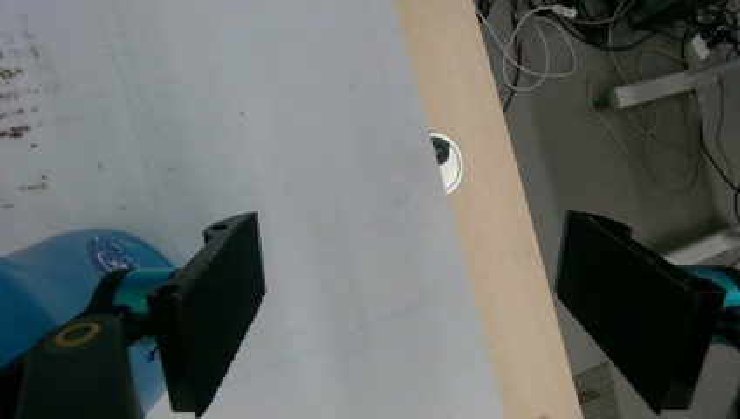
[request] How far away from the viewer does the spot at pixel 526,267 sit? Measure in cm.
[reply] About 34.4 centimetres.
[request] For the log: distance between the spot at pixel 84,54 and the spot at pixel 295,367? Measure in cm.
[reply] About 24.5 centimetres.
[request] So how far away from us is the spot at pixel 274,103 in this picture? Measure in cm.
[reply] About 26.9 centimetres.
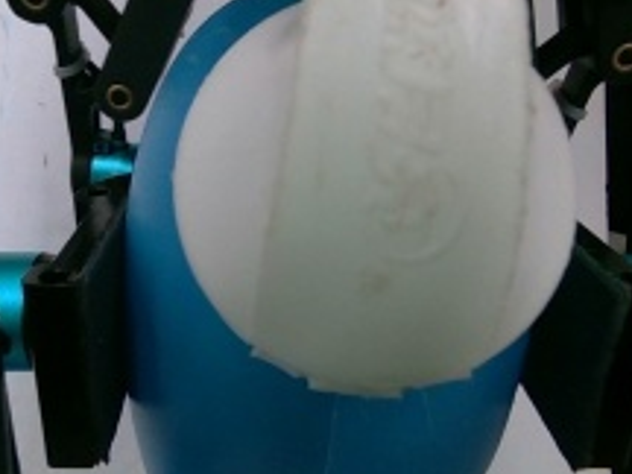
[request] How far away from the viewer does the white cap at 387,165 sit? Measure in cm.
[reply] About 6.1 centimetres.
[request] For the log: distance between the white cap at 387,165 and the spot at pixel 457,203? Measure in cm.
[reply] About 0.8 centimetres.
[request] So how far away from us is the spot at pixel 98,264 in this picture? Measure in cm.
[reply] About 8.0 centimetres.
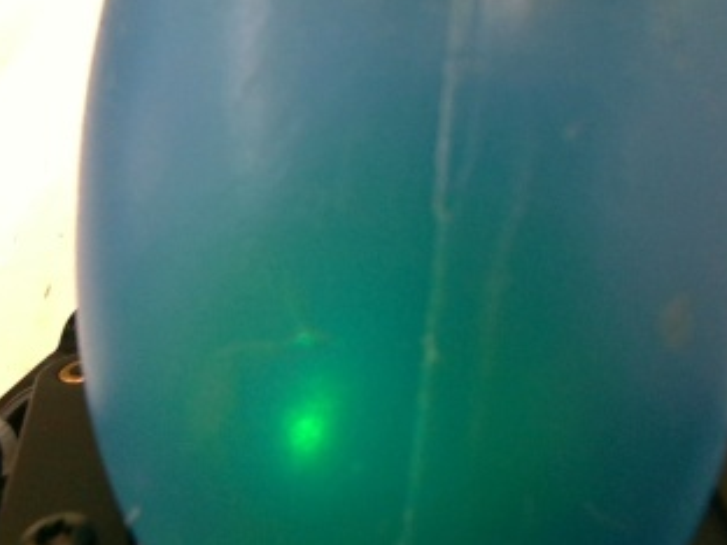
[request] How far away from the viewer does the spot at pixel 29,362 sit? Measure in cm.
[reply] About 18.2 centimetres.
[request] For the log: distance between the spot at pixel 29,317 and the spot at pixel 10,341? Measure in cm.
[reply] About 1.1 centimetres.
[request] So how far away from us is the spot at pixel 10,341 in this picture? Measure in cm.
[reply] About 18.6 centimetres.
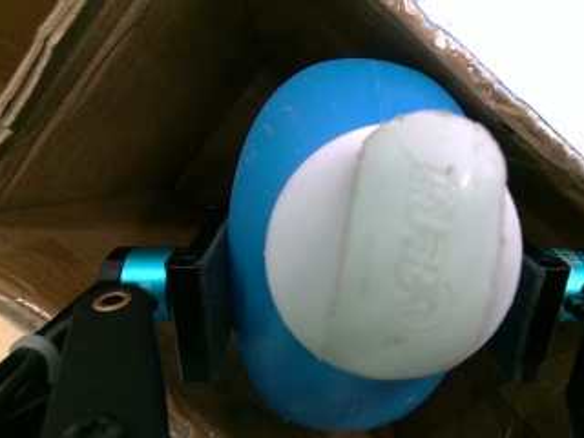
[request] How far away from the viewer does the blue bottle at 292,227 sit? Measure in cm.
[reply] About 6.7 centimetres.
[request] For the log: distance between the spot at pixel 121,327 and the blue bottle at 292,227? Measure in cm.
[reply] About 3.2 centimetres.
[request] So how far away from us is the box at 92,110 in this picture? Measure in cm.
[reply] About 10.2 centimetres.
